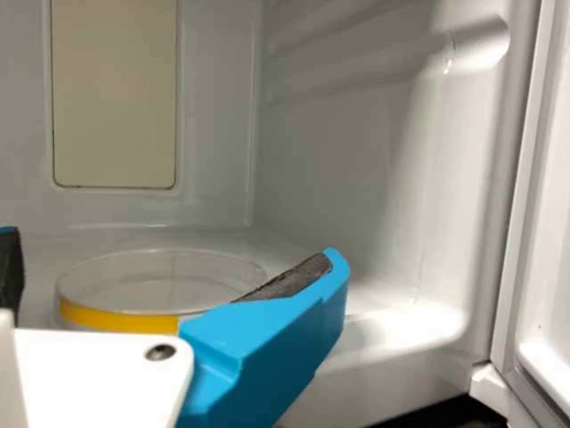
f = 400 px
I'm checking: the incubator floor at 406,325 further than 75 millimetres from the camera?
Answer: yes
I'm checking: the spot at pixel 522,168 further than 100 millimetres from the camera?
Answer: yes
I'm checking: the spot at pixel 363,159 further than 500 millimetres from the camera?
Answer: no
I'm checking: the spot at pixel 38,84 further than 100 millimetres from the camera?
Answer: yes
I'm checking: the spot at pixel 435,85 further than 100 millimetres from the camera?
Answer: yes
